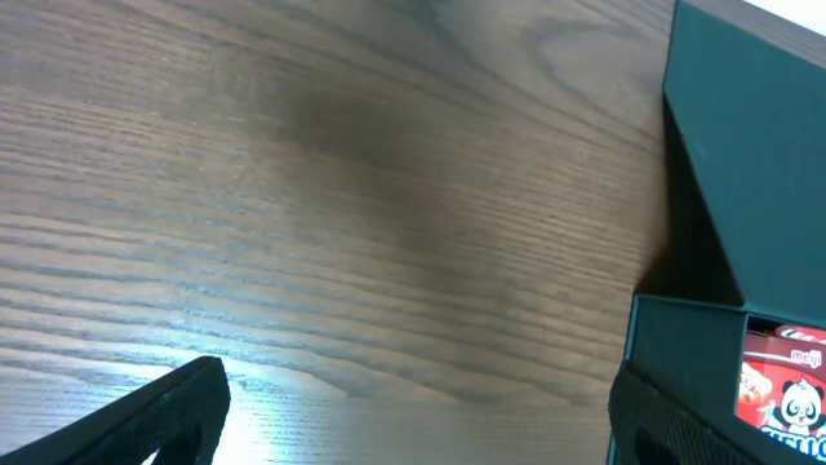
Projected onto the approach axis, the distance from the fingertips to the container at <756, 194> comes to 21.3 cm.
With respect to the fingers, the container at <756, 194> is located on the right.
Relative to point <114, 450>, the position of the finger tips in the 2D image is higher.
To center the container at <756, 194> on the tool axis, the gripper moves 24.7 cm to the right and 3.5 cm down.
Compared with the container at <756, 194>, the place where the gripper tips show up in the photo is lower.
